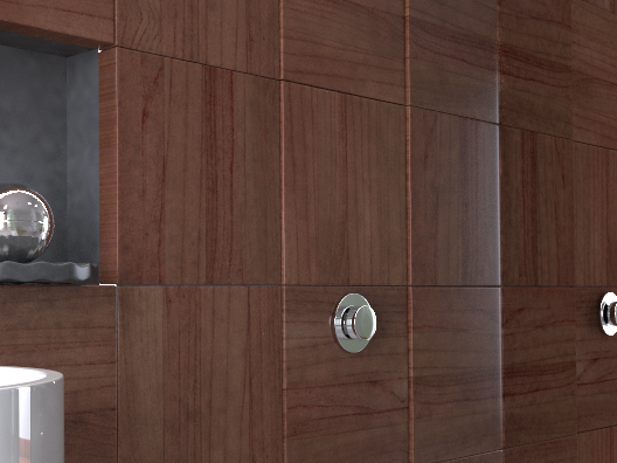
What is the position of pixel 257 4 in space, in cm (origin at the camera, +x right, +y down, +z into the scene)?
(-8, -34, 159)

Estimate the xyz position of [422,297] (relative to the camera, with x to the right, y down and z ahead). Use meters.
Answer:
(0.20, 0.12, 1.84)

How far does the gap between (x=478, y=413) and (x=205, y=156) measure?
804mm

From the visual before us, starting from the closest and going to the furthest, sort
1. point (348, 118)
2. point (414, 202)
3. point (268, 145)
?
1. point (268, 145)
2. point (348, 118)
3. point (414, 202)

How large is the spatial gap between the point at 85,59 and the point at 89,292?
333 millimetres

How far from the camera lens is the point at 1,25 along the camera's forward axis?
128 cm

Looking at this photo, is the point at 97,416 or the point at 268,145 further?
the point at 268,145

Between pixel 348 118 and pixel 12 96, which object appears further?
pixel 348 118

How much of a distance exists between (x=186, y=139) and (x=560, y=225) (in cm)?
82

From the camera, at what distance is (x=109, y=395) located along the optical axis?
134 centimetres

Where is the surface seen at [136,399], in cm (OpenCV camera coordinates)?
(-23, 22, 137)

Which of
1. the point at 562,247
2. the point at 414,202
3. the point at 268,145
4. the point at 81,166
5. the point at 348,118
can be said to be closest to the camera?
the point at 81,166

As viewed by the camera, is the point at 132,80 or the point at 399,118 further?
the point at 399,118

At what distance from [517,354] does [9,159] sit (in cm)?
107

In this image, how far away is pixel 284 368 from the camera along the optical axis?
1.59 m

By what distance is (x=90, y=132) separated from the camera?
1417 millimetres

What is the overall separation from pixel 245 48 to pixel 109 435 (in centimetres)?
61

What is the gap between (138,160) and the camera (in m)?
1.40

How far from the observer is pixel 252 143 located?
5.13 feet

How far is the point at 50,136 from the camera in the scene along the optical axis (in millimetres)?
1434

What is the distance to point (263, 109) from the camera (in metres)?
1.59

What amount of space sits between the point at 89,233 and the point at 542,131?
97 centimetres

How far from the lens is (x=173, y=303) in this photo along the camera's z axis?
1.43 meters
